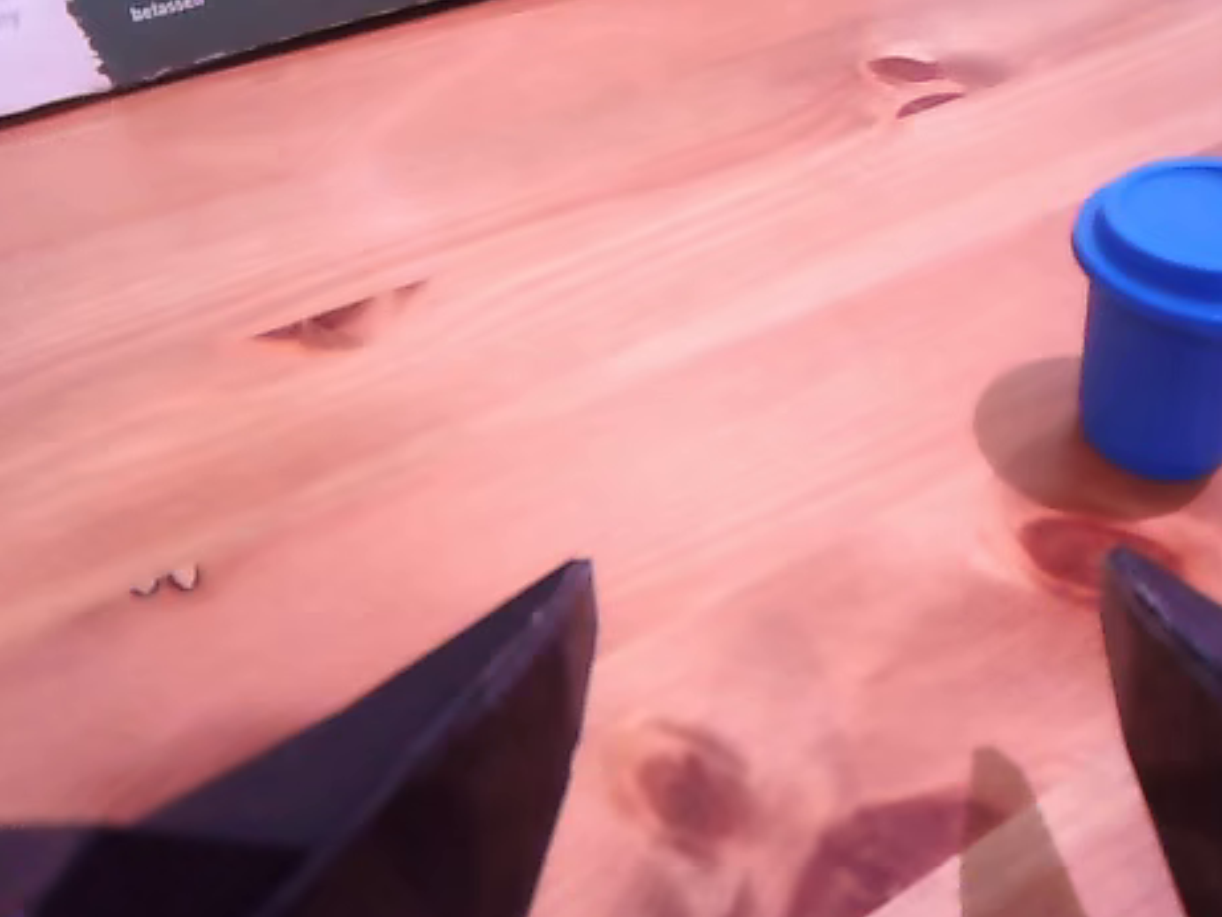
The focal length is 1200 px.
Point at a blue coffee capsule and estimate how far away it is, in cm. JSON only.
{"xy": [1196, 316], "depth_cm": 15.6}
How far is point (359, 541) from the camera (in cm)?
17.3
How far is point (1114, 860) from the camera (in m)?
0.14
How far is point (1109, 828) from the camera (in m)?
0.14
